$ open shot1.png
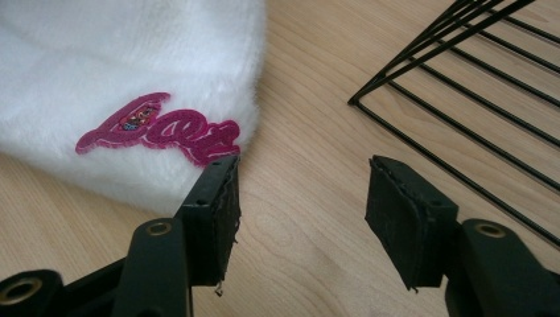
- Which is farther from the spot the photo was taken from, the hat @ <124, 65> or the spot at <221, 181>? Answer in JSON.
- {"value": "hat @ <124, 65>"}
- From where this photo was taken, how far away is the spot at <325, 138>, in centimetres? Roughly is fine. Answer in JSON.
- {"value_cm": 19}
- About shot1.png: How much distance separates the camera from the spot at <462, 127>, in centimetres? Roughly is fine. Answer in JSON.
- {"value_cm": 19}
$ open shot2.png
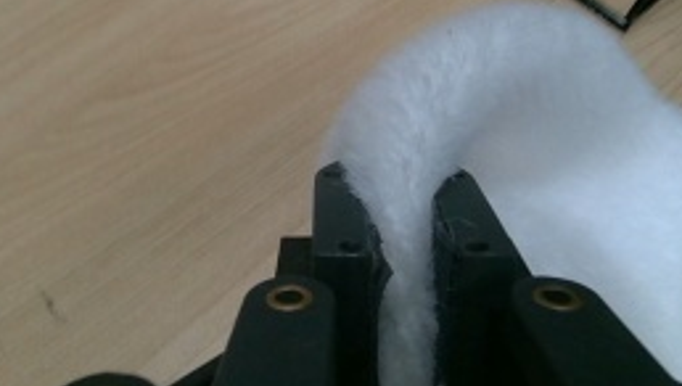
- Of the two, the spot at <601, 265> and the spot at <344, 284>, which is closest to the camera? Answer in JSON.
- {"value": "spot at <344, 284>"}
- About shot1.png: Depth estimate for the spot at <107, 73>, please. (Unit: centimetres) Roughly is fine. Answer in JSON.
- {"value_cm": 17}
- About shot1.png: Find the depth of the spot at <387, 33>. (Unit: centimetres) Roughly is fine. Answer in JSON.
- {"value_cm": 23}
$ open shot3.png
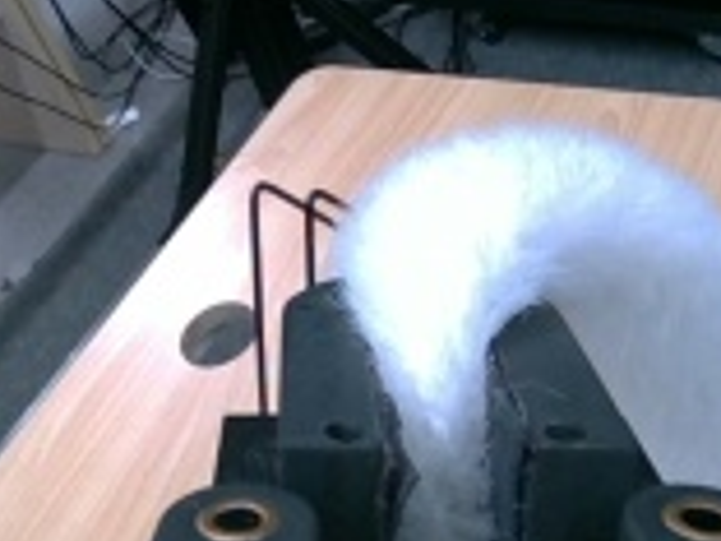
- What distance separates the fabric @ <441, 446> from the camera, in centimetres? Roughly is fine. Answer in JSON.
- {"value_cm": 9}
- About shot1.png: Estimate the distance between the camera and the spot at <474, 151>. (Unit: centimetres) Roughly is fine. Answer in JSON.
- {"value_cm": 18}
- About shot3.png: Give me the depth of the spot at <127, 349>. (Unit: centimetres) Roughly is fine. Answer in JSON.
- {"value_cm": 61}
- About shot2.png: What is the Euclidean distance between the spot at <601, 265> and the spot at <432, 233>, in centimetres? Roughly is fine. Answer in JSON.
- {"value_cm": 10}
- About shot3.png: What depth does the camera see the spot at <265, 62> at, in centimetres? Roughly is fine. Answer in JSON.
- {"value_cm": 166}
